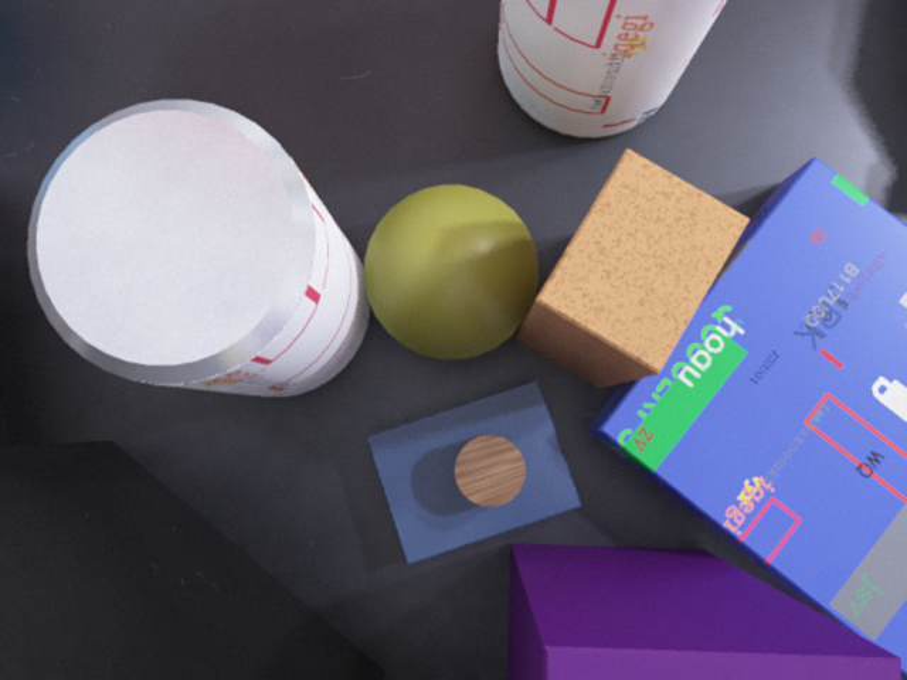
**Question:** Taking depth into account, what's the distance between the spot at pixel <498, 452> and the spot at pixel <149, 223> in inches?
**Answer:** 5.3

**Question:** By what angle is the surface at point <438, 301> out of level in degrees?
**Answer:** 27

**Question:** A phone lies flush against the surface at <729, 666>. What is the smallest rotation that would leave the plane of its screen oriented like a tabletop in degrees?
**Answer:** 0

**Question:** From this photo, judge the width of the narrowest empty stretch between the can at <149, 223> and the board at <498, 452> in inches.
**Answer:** 0.9

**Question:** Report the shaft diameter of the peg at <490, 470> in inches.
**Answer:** 0.9

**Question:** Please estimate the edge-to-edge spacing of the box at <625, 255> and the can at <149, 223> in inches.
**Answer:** 2.0

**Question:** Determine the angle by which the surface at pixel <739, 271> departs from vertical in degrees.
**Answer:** 89

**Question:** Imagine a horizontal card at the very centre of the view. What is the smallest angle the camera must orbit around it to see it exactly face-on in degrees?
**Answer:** 5

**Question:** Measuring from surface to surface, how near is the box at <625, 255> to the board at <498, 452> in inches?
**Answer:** 0.4

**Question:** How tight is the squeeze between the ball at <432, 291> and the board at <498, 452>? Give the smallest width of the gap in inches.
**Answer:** 0.6

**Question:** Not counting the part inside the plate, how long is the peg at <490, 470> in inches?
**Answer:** 0.6

